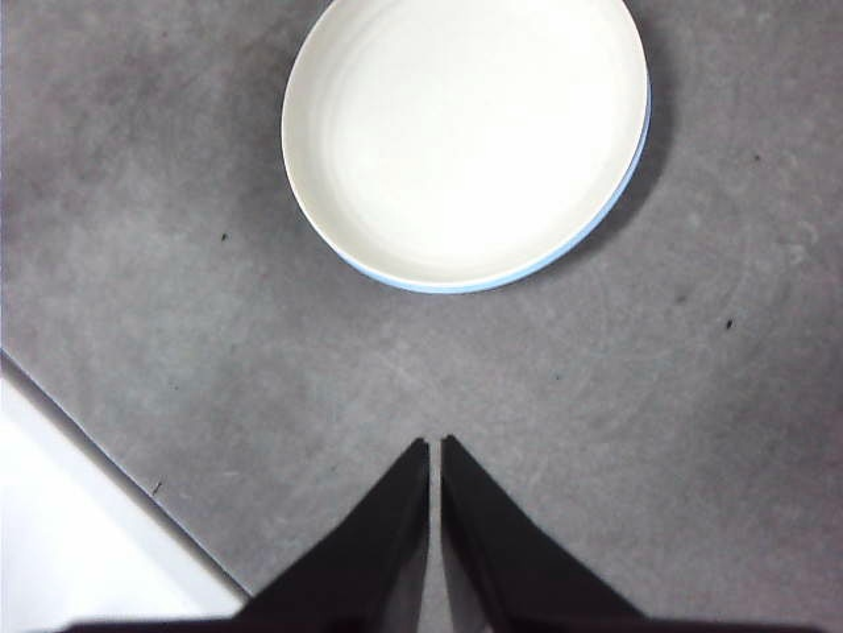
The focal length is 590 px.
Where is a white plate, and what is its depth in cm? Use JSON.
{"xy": [464, 135], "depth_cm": 34.7}
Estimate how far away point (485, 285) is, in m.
0.307
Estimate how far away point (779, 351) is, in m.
0.278
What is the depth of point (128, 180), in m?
0.425
